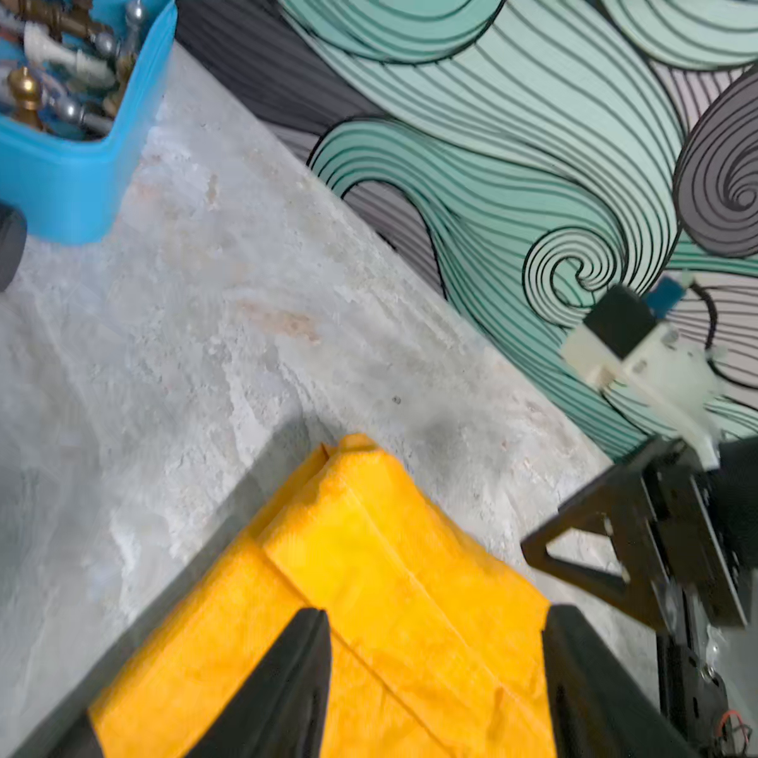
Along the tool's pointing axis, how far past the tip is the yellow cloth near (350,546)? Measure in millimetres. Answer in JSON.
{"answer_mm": 107}
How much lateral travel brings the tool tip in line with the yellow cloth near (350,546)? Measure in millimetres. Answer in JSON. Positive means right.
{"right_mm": -48}
